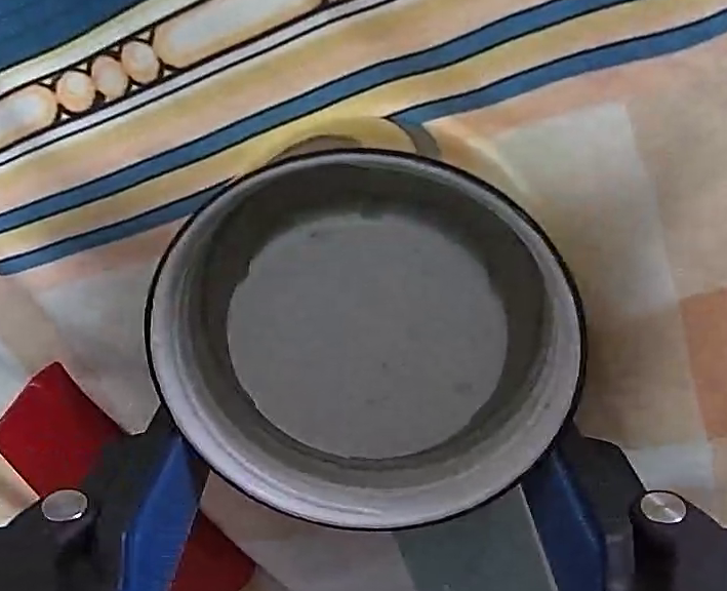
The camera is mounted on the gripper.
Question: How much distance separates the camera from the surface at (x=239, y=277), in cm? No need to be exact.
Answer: Roughly 9 centimetres

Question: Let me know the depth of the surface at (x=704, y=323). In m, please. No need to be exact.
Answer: Roughly 0.09 metres

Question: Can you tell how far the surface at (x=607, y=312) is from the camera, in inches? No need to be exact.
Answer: Roughly 4 inches

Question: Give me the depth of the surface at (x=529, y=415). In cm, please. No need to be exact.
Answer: Roughly 9 centimetres

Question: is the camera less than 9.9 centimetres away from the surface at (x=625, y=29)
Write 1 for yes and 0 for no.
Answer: 1

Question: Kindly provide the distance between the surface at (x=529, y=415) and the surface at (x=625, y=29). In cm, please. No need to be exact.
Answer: Roughly 6 centimetres

